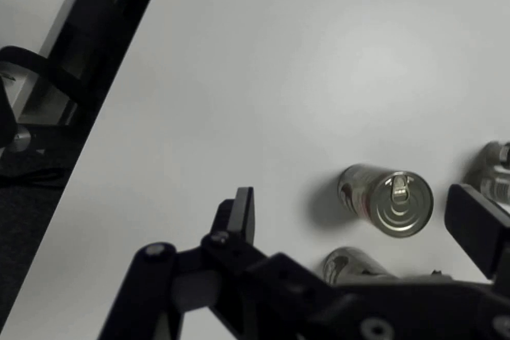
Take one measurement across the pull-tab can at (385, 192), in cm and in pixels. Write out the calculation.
Real span ≈ 6.6 cm
Edges: (379, 229), (389, 169)
Span in pixels = √((389 - 379)² + (229 - 169)²) = 61 px
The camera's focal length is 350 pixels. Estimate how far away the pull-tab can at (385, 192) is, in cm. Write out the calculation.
Depth = focal length × real span / span in pixels = 350 × 6.6 / 61 = 37.9 cm
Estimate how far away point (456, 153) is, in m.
0.510
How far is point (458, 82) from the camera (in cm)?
50.2
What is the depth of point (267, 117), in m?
0.456
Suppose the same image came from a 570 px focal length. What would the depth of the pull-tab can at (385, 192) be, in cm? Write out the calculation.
Depth = focal length × real span / span in pixels = 570 × 6.6 / 61 = 61.7 cm
